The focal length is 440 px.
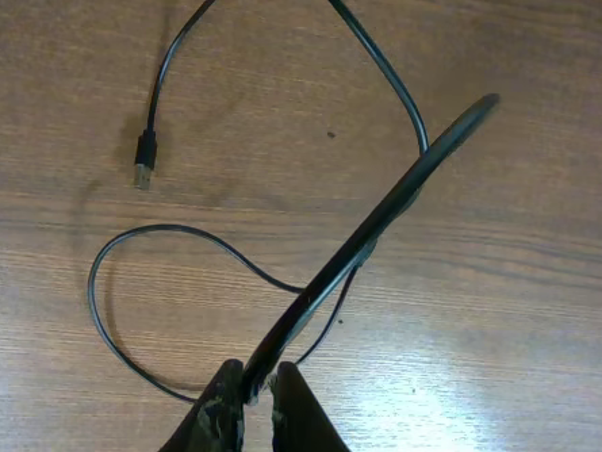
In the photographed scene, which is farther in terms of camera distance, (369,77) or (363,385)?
(363,385)

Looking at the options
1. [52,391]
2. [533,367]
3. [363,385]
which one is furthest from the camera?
[533,367]

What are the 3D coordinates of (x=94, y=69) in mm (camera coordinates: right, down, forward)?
(-118, -89, 241)

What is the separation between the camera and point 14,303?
25.3 cm

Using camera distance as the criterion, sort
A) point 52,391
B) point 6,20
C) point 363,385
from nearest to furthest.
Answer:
point 6,20
point 52,391
point 363,385

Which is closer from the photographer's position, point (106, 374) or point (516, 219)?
point (106, 374)

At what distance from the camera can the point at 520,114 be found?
304 millimetres

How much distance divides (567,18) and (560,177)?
105 mm

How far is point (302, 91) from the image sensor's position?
0.884 feet

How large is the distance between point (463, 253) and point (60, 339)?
0.893ft

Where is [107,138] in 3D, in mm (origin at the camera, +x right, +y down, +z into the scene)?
(-113, -51, 249)

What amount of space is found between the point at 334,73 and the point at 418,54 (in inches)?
2.19

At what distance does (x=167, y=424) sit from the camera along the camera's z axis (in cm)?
28.8

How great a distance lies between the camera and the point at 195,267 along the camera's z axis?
0.898 feet

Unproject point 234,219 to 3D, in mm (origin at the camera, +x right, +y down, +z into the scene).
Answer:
(-42, -4, 274)

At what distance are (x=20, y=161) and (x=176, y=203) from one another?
91 millimetres

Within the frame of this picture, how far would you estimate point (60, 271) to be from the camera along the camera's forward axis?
0.26m

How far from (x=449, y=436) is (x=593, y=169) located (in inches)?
8.68

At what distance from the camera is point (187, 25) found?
0.811 feet

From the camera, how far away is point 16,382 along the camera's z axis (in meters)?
0.26

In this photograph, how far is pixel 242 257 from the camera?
0.28m

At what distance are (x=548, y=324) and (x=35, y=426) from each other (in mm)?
367

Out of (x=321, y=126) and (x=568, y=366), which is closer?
(x=321, y=126)
